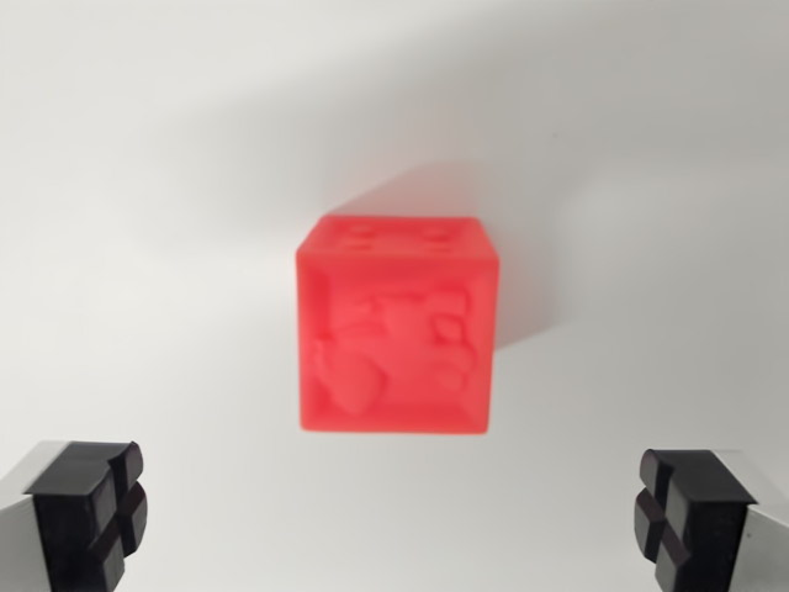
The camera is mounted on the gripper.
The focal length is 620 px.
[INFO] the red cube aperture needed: 0.05 meters
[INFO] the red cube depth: 0.17 meters
